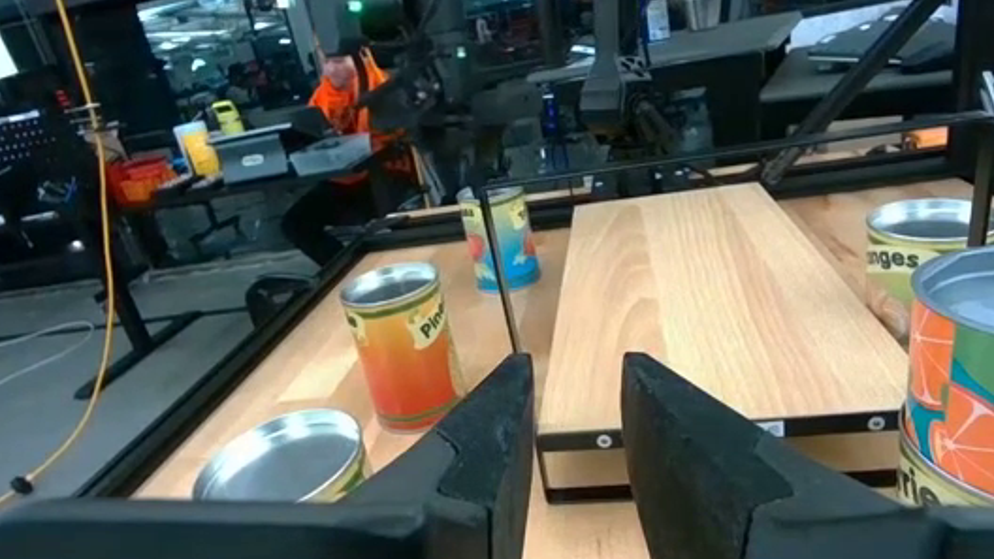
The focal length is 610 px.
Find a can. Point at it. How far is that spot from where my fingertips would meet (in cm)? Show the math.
Where the fingertips would meet: at (574, 376), depth ≈ 11.0 cm
Can: at (392, 300), depth ≈ 38.4 cm
Ahead = object depth − fingertip depth = 38.4 − 11.0 = 27.4 cm
Right of the fingertips ≈ -8.9 cm
Down from the fingertips ≈ 0.0 cm
Distance = √(ahead² + right² + down²) = √(27.4² + (-8.9)² + 0.0²) = 28.8 cm
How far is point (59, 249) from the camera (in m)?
3.624
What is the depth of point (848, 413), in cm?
29.0
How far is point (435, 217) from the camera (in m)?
0.853
